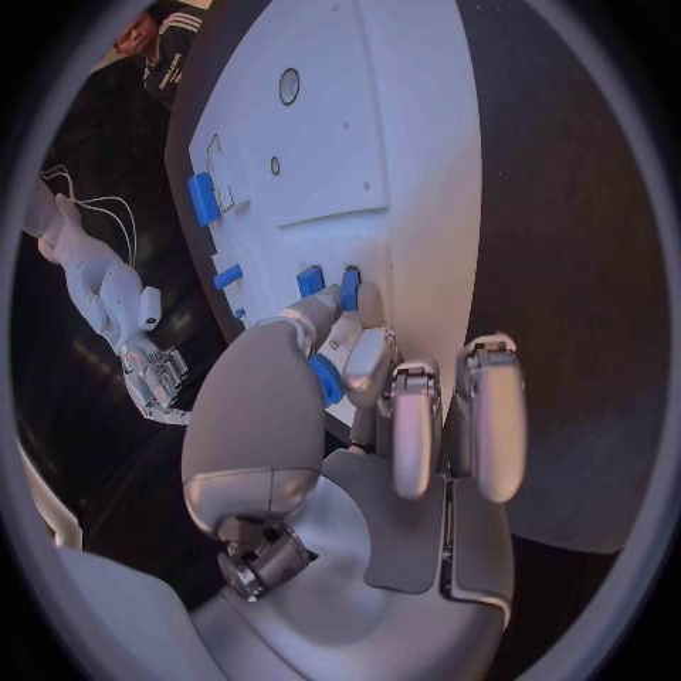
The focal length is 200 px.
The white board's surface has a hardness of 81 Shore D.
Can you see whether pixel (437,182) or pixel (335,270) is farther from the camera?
Pixel (335,270).
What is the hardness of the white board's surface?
81 Shore D
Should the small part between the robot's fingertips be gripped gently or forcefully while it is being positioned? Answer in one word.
Gently
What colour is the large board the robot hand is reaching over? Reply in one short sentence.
The board is white.
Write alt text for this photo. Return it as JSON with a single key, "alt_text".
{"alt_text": "Wrist camera view of a grey robot hand working with small blue parts on a white board, with another robot arm and a person in the background."}
